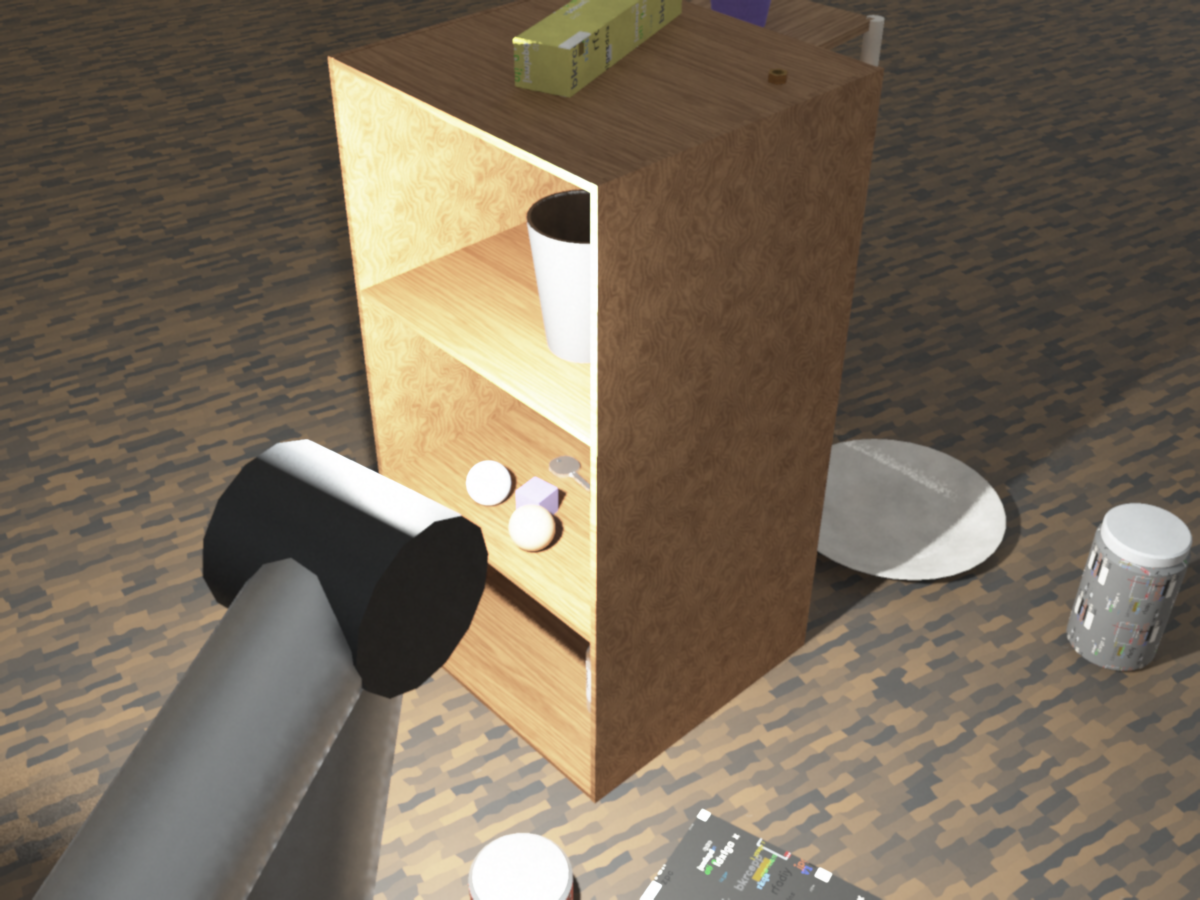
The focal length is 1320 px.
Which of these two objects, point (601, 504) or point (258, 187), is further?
point (258, 187)

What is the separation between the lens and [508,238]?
3.833 ft

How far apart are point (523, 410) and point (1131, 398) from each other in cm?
84.0

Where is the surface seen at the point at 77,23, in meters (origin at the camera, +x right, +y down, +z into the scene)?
(-1.087, -0.888, 2.742)

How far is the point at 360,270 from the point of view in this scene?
3.561 ft

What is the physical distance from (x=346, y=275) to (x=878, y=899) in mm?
1202

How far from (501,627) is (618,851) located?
288 mm

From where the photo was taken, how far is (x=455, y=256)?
1142 mm

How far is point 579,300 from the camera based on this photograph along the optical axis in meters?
0.968

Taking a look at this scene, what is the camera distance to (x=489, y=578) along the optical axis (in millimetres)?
1394

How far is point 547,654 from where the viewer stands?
130.7 cm

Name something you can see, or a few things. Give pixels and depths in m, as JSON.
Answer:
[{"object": "nut", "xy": [777, 76], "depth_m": 0.936}, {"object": "ball", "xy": [488, 483], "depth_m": 1.156}]

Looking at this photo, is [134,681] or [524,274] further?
[134,681]

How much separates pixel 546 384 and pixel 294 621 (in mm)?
360

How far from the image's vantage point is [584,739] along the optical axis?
122.1 cm

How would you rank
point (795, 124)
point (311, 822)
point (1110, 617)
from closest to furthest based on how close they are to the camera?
point (311, 822) < point (795, 124) < point (1110, 617)

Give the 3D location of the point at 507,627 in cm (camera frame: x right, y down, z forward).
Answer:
(-9.4, 18.0, 133.7)

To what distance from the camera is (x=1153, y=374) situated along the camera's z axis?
1718 millimetres
